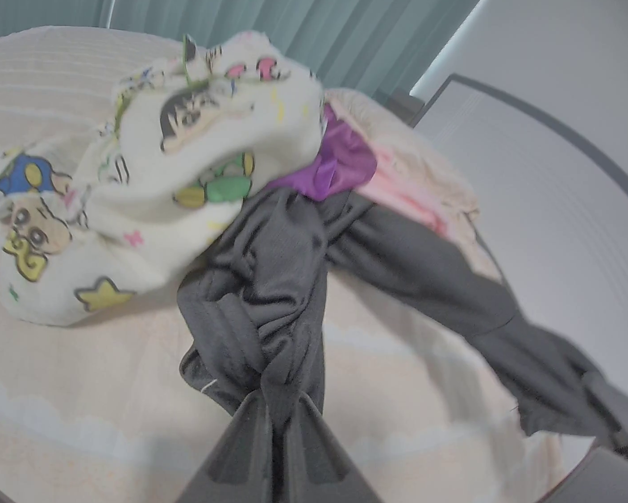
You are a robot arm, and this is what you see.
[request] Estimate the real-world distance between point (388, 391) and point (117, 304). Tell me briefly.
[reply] Best guess: 0.177 m.
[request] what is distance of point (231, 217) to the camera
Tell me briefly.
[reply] 0.107 m.
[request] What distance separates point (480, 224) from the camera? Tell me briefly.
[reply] Somewhere near 0.636 m.
